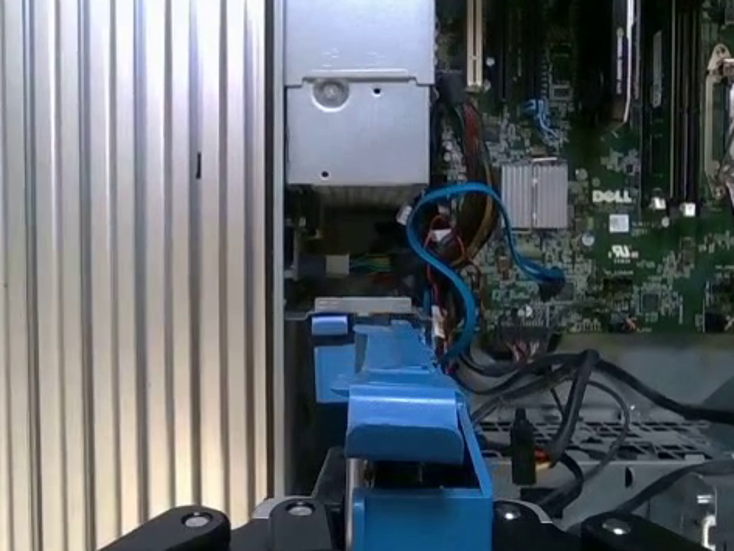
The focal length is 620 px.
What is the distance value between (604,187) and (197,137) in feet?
0.922

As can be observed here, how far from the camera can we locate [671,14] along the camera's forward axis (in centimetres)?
40.4

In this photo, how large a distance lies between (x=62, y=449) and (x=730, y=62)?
1.731ft

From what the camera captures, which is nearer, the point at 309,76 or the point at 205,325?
the point at 309,76

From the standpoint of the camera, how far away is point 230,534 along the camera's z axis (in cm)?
11.2

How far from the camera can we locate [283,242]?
0.262 metres

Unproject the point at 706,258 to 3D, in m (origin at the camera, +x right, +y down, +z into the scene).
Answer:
(0.231, -0.012, 0.425)

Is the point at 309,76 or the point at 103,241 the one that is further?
the point at 103,241

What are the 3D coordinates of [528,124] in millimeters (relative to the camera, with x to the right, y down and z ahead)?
(107, -100, 414)

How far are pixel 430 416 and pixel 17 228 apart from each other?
405 millimetres

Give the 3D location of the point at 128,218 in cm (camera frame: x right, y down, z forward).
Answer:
(-16.8, -4.0, 42.5)

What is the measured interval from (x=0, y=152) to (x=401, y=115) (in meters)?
0.312

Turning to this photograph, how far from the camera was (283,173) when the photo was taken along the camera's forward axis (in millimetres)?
265

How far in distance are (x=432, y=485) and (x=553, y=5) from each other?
1.260ft

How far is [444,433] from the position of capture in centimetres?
10.9

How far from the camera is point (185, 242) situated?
42.7 cm

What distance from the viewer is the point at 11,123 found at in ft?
1.371

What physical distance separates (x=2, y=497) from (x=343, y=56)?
38.9 cm

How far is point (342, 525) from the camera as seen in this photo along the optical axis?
11.8 cm

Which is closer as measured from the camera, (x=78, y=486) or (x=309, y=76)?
(x=309, y=76)

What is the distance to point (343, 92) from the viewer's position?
10.54 inches
